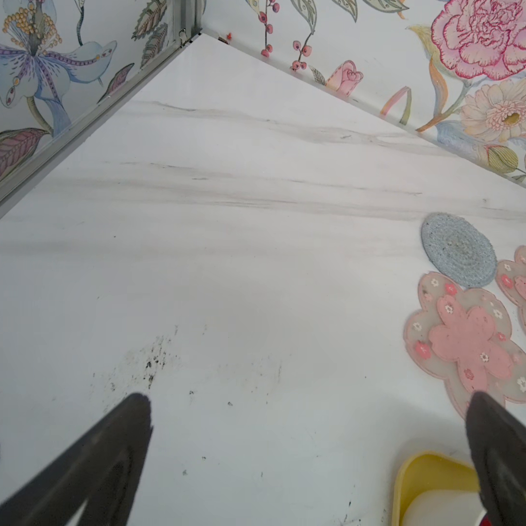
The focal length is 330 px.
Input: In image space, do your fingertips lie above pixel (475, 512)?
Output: Yes
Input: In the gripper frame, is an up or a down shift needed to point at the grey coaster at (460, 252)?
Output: Down
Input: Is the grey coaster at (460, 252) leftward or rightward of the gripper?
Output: Right
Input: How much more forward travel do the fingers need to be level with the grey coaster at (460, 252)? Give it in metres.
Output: Approximately 0.303 m
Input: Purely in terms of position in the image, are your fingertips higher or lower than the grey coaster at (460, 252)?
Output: Lower
